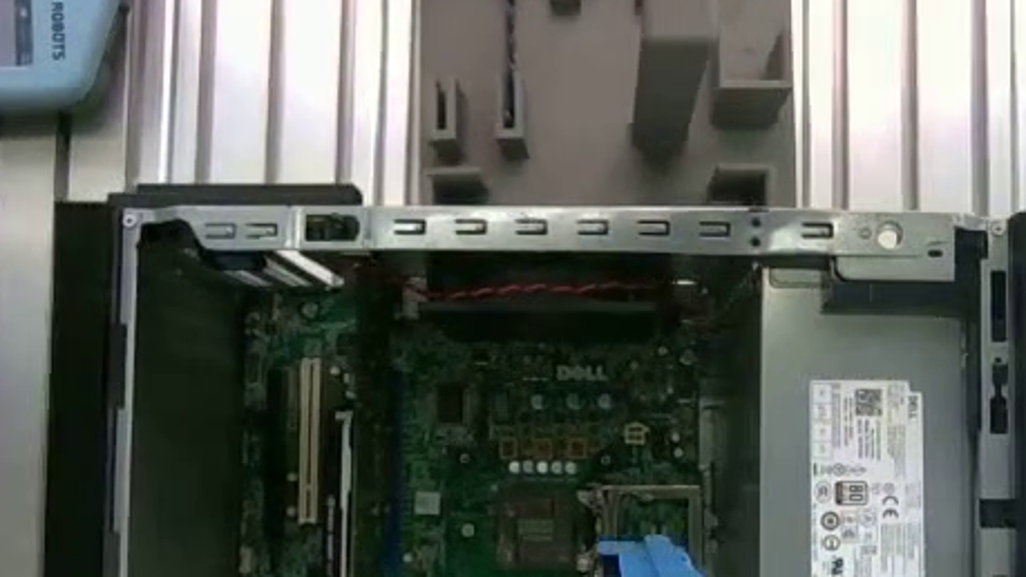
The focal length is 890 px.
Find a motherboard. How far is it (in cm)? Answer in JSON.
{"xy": [441, 475], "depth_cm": 47.1}
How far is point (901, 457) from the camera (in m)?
0.332
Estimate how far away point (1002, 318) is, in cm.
32.5
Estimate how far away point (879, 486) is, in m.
0.331
